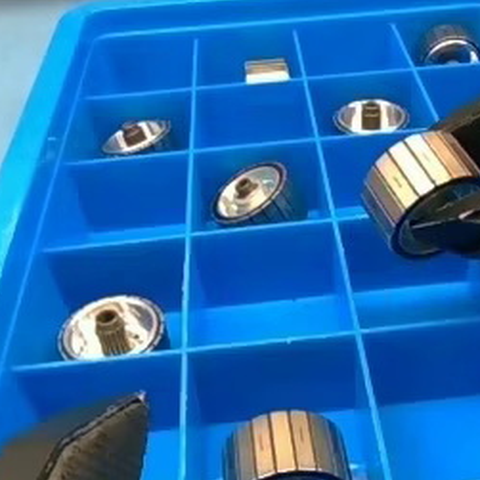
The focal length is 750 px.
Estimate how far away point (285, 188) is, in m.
0.28
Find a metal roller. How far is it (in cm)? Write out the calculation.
Location: (427, 171)
Endpoints: (384, 235), (454, 142)
Size in the image = sqrt((454 - 384)**2 + (235 - 142)**2) = 116 px
Actual size ~ 3.3 cm
Depth = focal length * actual size / size in the image = 750 * 3.3 / 116 = 21.3 cm
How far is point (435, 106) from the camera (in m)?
0.34
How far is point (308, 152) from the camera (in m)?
0.29
